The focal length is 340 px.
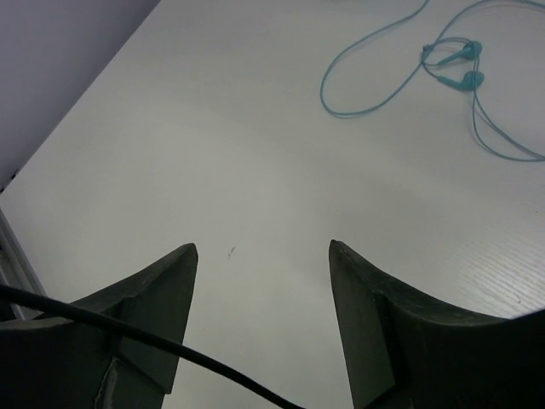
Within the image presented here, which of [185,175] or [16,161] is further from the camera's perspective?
[16,161]

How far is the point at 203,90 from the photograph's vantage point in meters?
0.433

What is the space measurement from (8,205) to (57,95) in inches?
8.29

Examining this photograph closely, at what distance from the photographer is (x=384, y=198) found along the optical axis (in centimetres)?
28.1

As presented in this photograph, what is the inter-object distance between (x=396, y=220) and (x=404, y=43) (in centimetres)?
18.8

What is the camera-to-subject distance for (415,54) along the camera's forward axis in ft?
1.059

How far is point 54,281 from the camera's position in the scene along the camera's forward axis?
40.7 cm

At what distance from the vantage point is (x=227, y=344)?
0.940 feet

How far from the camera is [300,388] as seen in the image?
250mm

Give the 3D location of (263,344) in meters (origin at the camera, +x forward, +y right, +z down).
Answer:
(0.274, -0.009, 0.112)

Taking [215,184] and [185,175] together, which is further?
[185,175]

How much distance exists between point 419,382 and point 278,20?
45.6 cm

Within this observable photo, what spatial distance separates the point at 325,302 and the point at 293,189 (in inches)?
4.28

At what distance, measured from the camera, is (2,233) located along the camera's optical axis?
0.491 m

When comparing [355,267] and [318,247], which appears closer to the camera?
[355,267]

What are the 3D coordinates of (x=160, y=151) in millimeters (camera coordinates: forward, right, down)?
(421, -143, -70)

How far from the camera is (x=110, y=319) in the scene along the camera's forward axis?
7.2 centimetres

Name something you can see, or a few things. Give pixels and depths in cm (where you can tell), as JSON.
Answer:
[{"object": "thin dark cable", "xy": [197, 362]}, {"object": "white table", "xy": [400, 77], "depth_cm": 32.0}]
